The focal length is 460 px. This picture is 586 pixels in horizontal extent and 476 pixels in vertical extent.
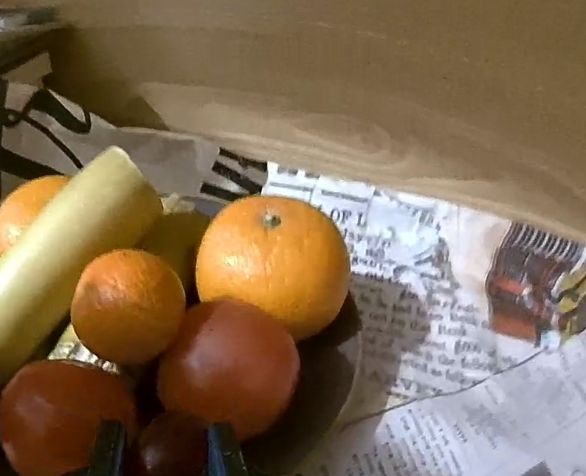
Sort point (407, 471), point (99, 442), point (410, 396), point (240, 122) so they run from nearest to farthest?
point (99, 442) → point (407, 471) → point (410, 396) → point (240, 122)

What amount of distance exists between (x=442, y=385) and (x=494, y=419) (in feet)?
0.103

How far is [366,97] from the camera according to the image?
277 millimetres

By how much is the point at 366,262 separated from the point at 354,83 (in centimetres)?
11.0

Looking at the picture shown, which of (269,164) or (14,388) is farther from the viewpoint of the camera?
(269,164)

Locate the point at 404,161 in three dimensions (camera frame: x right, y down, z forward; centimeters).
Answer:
(7.5, -5.1, 29.2)

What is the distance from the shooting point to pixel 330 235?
18.5 cm

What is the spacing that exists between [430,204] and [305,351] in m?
0.158

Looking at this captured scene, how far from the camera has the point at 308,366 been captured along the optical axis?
0.178 m

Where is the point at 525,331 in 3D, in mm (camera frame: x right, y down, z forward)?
(144, 47, 248)

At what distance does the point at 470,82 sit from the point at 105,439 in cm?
26.4

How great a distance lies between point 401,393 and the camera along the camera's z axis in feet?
0.636

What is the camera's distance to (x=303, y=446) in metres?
0.143

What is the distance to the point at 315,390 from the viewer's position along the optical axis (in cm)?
16.7

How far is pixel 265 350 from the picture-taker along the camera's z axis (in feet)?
0.457

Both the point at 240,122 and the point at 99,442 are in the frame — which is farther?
the point at 240,122

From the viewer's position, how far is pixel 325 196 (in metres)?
0.308

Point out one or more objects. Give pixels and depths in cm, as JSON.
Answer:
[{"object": "desk", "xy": [544, 428], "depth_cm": 19.0}]
